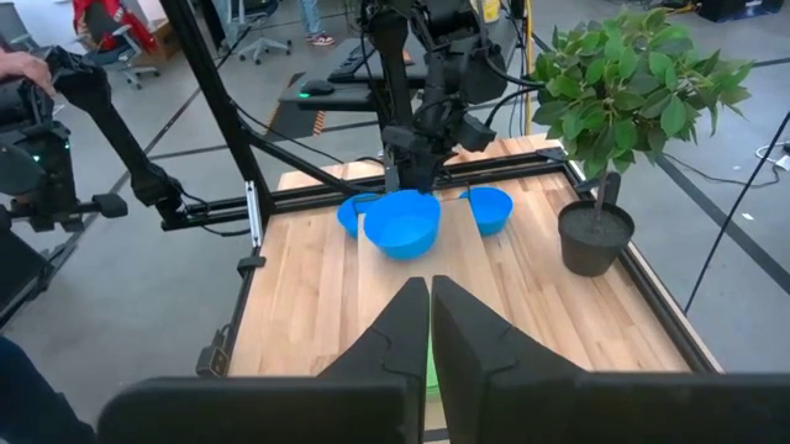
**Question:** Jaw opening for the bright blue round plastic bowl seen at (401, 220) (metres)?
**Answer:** 0.114 metres

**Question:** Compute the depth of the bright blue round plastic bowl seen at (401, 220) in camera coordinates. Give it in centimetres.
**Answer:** 64.1 centimetres

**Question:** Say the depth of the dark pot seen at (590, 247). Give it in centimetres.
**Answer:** 65.5 centimetres

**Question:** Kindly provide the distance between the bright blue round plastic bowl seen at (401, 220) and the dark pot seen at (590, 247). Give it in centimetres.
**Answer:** 31.4 centimetres

